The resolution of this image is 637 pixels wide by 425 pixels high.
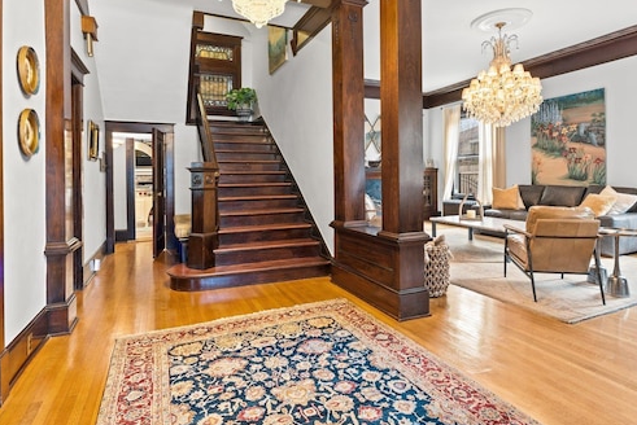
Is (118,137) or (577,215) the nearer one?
(577,215)

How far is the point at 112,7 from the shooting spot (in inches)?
181

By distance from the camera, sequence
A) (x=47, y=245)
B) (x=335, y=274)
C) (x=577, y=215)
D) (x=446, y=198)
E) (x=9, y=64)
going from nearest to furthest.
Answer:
(x=9, y=64) → (x=47, y=245) → (x=577, y=215) → (x=335, y=274) → (x=446, y=198)

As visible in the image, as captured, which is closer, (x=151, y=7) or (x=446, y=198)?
(x=151, y=7)

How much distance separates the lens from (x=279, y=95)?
593 centimetres

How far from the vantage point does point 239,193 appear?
5.21m

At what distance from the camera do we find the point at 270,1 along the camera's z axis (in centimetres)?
257

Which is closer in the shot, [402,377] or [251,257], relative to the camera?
[402,377]

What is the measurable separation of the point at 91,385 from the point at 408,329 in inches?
79.8

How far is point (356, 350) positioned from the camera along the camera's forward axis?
2503 millimetres

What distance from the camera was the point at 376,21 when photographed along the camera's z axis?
5139 millimetres

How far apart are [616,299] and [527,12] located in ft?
11.7

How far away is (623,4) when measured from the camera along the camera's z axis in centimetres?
441

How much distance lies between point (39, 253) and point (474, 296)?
3539mm

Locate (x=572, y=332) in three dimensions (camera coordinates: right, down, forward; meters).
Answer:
(1.84, 0.86, 2.74)

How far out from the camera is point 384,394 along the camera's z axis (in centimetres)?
200

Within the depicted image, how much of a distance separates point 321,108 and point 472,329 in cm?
289

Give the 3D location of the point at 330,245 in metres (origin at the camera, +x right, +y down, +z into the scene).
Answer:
(0.14, 0.37, 4.38)

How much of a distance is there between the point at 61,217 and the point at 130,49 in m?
3.35

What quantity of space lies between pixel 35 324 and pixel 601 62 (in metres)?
7.85

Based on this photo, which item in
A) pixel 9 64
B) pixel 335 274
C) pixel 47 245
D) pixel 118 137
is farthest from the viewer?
pixel 118 137

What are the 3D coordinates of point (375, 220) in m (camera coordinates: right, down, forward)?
(0.69, 0.09, 4.50)

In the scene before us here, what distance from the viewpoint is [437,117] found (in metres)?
9.61
